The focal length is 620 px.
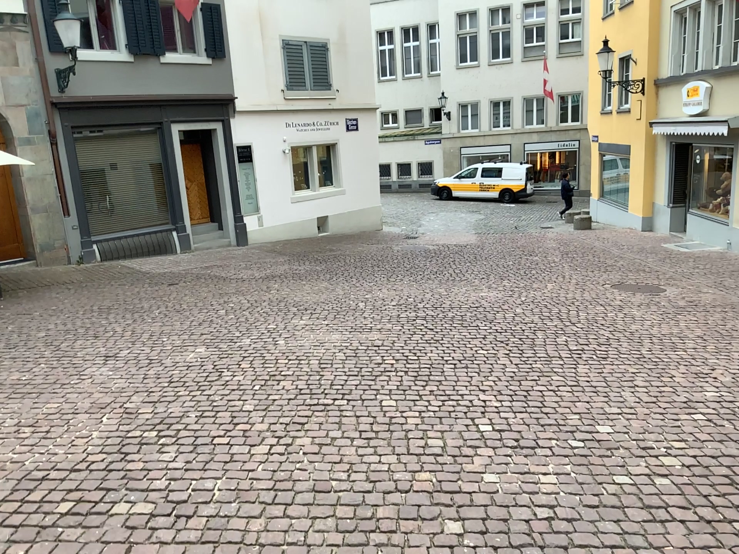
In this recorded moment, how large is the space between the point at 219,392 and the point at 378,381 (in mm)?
1221

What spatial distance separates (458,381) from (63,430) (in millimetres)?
2826

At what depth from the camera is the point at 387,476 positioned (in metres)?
3.20

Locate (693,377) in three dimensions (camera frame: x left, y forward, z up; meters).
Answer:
(-2.60, 4.85, -0.79)

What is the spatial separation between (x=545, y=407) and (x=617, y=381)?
3.10ft

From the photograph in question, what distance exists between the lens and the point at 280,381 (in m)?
4.83

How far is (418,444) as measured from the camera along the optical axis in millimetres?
3592

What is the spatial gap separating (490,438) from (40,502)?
95.2 inches

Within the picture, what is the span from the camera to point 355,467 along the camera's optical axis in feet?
10.8

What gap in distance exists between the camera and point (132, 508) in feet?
9.43

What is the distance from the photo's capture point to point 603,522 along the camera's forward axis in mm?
2768

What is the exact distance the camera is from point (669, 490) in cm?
305

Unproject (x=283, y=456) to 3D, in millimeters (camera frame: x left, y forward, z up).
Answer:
(449, 3439, -999)

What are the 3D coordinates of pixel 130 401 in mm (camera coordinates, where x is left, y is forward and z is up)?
(1649, 4348, -876)

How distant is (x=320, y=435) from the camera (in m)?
3.72

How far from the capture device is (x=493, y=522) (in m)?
2.76
